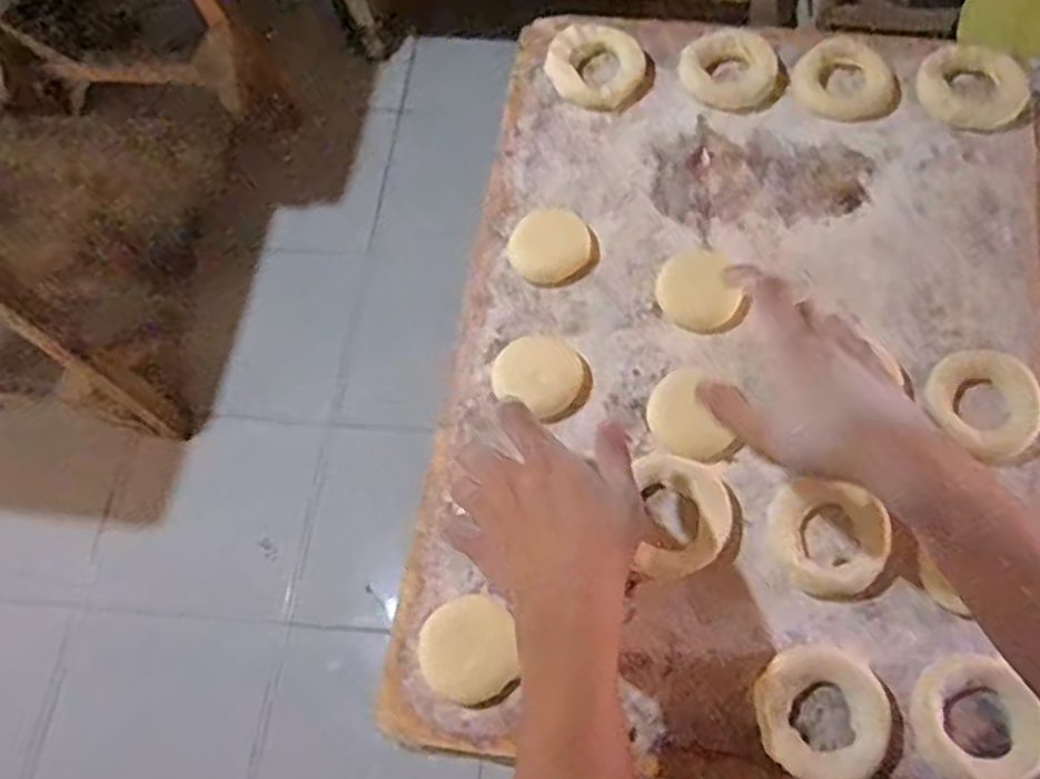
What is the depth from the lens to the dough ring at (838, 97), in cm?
65.7
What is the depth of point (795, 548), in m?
0.523
